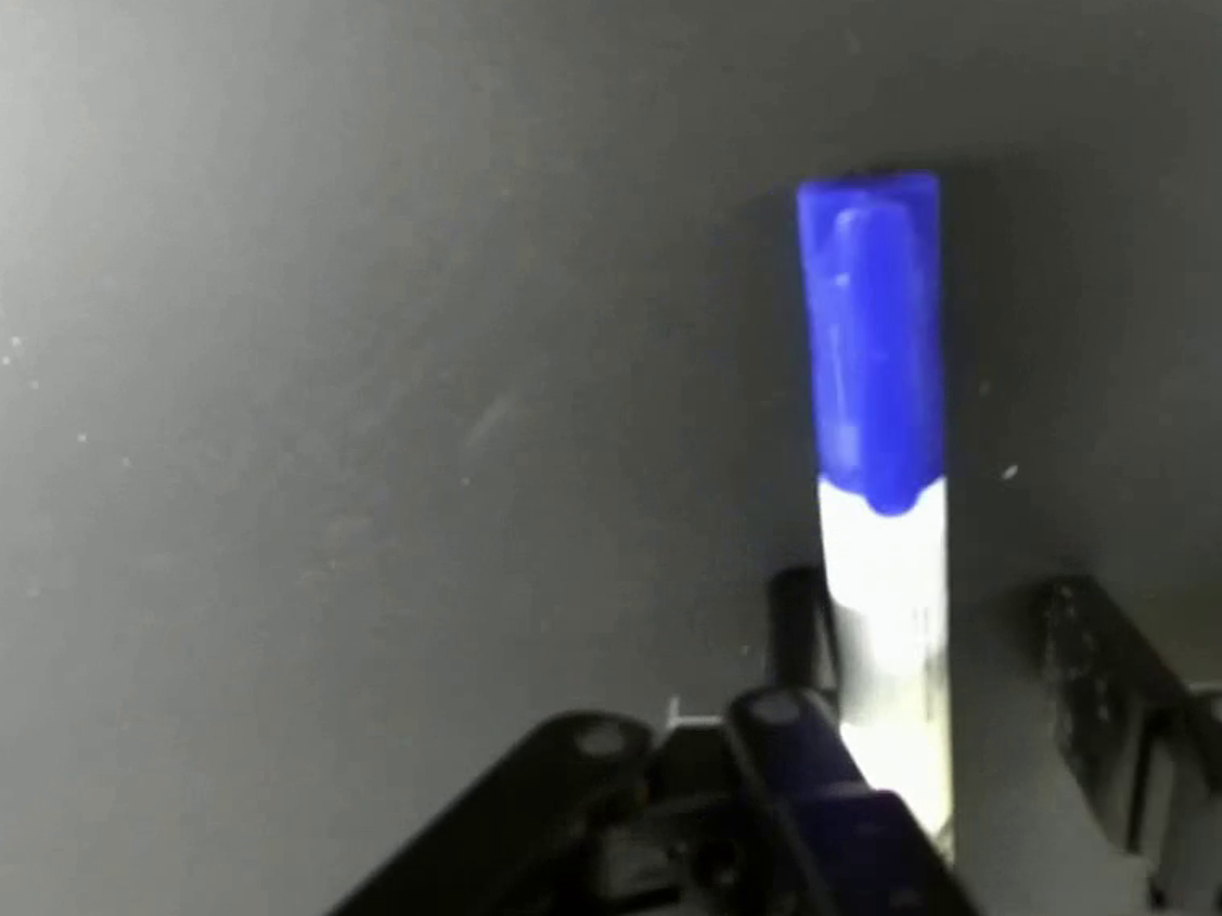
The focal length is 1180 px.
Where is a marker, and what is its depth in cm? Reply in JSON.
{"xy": [868, 216], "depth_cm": 12.7}
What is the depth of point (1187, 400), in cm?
15.6
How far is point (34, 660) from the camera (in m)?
0.17
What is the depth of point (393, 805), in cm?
18.8
